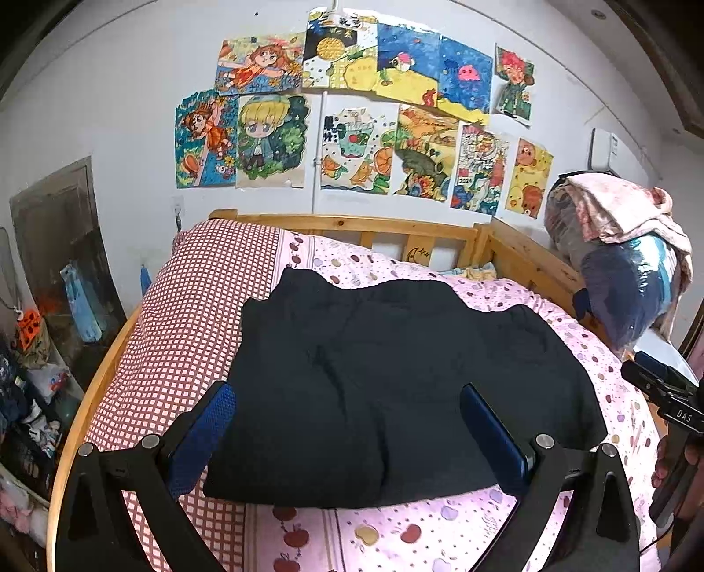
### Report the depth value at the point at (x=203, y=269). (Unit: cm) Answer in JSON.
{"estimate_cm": 39.4}

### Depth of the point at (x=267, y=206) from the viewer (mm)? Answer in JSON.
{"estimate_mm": 940}

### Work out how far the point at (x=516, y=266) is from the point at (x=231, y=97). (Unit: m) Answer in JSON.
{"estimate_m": 1.224}

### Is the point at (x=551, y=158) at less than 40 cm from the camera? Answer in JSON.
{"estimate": false}

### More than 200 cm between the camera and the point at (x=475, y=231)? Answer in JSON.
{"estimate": false}

